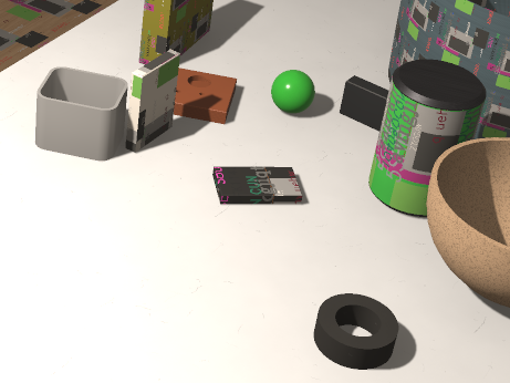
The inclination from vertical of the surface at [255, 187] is 90 degrees.
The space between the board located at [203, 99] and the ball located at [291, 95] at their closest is 3.4 cm.
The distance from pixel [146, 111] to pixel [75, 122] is 6.1 cm.
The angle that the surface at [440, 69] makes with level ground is 0 degrees.
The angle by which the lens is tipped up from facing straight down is 55 degrees.
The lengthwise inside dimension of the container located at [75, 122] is 6.3 cm.
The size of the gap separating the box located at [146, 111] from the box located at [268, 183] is 6.7 cm.
